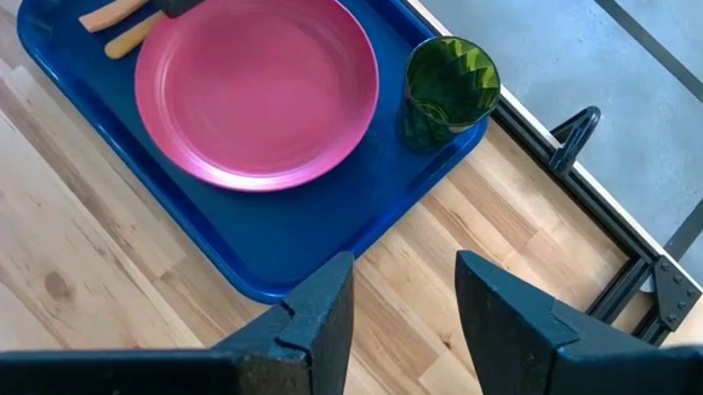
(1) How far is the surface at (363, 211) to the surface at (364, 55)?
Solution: The segment joining the surface at (363, 211) and the surface at (364, 55) has a length of 0.174m.
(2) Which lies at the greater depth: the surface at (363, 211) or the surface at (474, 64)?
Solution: In terms of distance to the camera, between the surface at (363, 211) and the surface at (474, 64) the larger belongs to the surface at (363, 211).
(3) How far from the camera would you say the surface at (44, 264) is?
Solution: The range from the camera to the surface at (44, 264) is 0.404m.
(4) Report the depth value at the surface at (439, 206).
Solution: From where the picture was taken, the surface at (439, 206) is about 0.447m away.
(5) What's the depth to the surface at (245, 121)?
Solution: As far as I can tell, the surface at (245, 121) is 0.439m from the camera.
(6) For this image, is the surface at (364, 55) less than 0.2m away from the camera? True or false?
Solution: false
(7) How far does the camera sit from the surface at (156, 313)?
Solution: The distance between the lens and the surface at (156, 313) is 0.402m.
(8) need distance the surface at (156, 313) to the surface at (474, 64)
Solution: As the crow flies, the surface at (156, 313) to the surface at (474, 64) is 0.395m.
